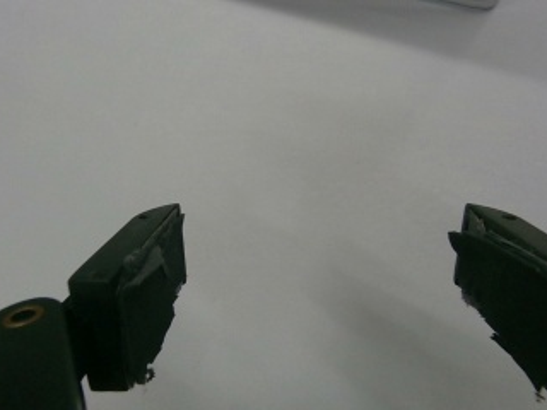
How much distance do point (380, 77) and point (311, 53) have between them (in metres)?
0.04

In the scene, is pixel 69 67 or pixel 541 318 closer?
pixel 541 318

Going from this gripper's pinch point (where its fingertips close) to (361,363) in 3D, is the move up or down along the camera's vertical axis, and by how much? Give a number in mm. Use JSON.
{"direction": "down", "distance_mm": 51}

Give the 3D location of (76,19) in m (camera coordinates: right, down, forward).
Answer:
(-0.140, -0.132, 0.267)

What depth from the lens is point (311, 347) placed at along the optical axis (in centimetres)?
13.9

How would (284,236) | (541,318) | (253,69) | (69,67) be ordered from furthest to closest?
1. (69,67)
2. (253,69)
3. (284,236)
4. (541,318)

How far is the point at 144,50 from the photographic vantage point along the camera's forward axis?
0.24 meters

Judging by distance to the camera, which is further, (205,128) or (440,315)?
(205,128)

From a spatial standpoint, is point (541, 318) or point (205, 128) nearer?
point (541, 318)

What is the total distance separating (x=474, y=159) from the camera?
0.16 meters

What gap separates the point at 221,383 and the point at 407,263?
85 millimetres

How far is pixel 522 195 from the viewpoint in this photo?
0.15 metres

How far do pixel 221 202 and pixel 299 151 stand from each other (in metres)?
0.04

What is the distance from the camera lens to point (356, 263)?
15.1cm

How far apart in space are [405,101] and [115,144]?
154 mm

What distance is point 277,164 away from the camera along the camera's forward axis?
179mm

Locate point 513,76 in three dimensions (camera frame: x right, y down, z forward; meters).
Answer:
(0.121, -0.065, 0.181)

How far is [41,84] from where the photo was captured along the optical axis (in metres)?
0.24

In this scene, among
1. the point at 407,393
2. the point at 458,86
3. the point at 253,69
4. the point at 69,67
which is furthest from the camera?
the point at 69,67

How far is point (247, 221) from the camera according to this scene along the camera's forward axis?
168 millimetres

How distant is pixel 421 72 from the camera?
0.626 feet

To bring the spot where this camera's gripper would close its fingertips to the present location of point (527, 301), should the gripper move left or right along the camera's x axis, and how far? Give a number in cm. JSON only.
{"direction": "right", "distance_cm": 3.5}

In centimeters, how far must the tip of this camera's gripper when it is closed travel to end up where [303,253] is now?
4.7

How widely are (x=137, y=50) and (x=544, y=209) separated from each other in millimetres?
239

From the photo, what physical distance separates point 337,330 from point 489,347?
54 mm

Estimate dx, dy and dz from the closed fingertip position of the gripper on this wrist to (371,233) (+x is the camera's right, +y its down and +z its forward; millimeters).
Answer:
(28, 5, 44)

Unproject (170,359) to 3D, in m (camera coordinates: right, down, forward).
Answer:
(-0.040, 0.060, 0.146)
